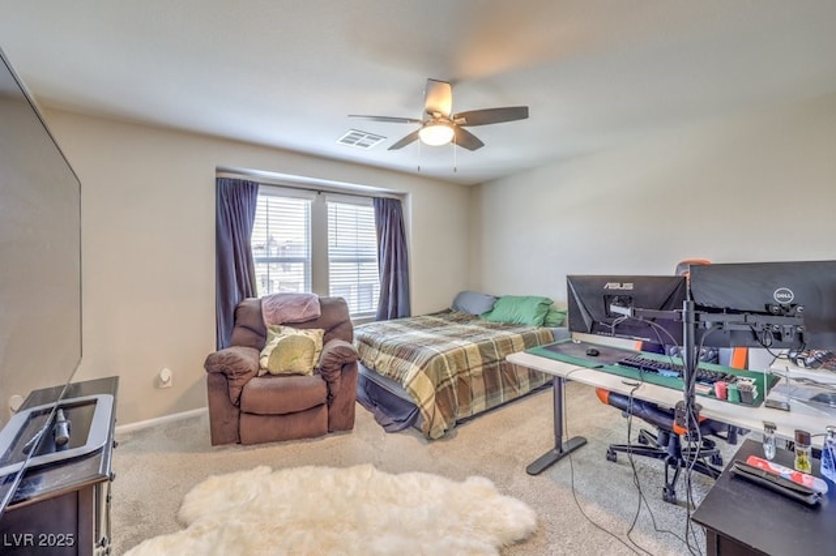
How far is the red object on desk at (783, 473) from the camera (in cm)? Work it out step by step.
Endpoints: (747, 457), (828, 489)
Actual size ≈ 26.0 cm
Size in pixels = √((828 - 747)² + (489 - 457)²) = 87 px
Focal length ≈ 340 px
Distance = focal length × actual size / size in pixels = 340 × 26.0 / 87 = 101.6 cm
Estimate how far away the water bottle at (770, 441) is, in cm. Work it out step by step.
Endpoints: (768, 421), (769, 460)
Actual size ≈ 13.1 cm
Size in pixels = √((769 - 768)² + (460 - 421)²) = 39 px
Distance = focal length × actual size / size in pixels = 340 × 13.1 / 39 = 114.2 cm
